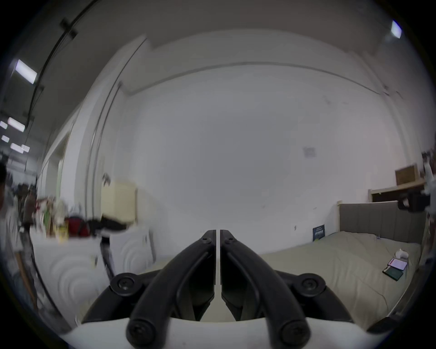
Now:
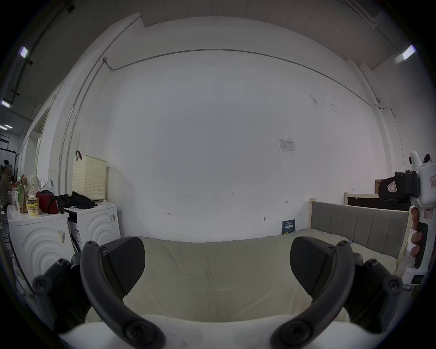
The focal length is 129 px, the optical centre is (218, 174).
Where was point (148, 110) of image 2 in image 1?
[170, 133]
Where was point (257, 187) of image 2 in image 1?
[285, 198]
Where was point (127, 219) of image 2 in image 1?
[159, 240]
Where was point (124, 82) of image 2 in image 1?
[141, 108]
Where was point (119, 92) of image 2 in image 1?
[138, 118]
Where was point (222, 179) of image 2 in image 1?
[251, 194]
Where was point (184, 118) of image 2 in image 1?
[207, 138]
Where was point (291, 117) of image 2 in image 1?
[308, 124]
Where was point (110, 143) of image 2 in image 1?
[136, 167]
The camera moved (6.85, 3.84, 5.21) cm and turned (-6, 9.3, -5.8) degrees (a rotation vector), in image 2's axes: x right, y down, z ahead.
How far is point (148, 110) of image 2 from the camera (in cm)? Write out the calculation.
Same point in image 1: (170, 133)
Lens distortion: too large to triangulate
Estimated depth ≈ 131.5 cm
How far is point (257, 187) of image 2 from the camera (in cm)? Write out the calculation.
Same point in image 1: (285, 198)
Lens distortion: too large to triangulate
Estimated depth ≈ 128.0 cm
